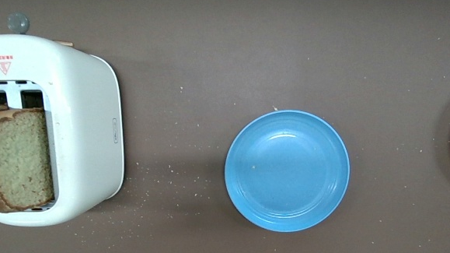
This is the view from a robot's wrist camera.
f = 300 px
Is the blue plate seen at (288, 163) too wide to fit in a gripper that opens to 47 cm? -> no
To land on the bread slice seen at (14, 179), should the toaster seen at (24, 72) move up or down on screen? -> down
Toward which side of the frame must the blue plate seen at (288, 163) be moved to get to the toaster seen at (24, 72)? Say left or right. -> left
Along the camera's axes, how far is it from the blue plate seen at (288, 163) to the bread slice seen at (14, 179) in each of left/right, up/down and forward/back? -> 31.9 cm to the left; 1.9 cm down; 19.3 cm back
